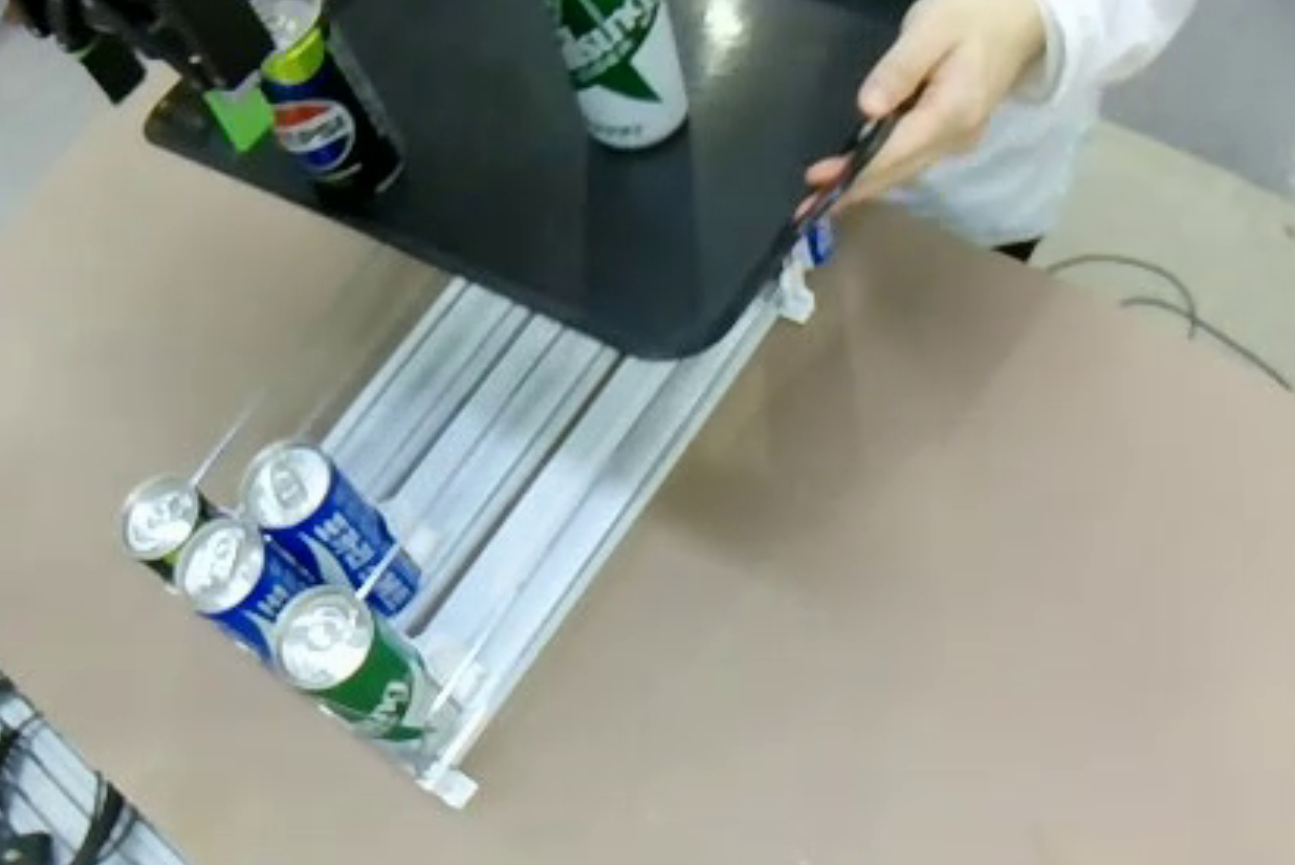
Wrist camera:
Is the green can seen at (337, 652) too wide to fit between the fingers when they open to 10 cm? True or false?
false

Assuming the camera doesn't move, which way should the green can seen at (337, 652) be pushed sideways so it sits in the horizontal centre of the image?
right

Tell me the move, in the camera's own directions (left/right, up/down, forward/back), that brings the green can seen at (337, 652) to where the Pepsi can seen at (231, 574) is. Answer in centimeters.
5.9 cm left, then 3.5 cm up, then 3.8 cm forward

